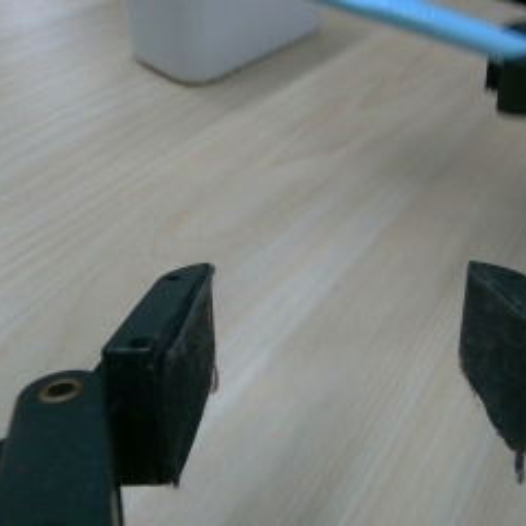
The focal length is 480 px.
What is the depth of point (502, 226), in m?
0.239
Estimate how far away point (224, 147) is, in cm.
25.9
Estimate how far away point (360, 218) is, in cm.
23.3
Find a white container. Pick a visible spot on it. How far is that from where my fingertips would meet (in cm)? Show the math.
Where the fingertips would meet: at (343, 294), depth ≈ 11.4 cm
White container: at (198, 38), depth ≈ 27.2 cm
Ahead = object depth - fingertip depth = 27.2 - 11.4 = 15.8 cm
Right of the fingertips ≈ -6.9 cm
Down from the fingertips ≈ -13.7 cm
Total distance = sqrt(ahead^2 + right^2 + down^2) = sqrt(15.8^2 + (-6.9)^2 + (-13.7)^2) = 22.0 cm
